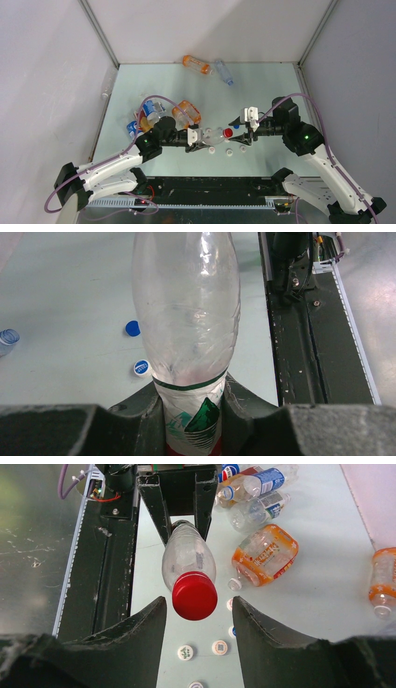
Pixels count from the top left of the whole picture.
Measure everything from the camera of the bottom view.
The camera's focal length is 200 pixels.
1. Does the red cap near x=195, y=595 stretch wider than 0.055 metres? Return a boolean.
false
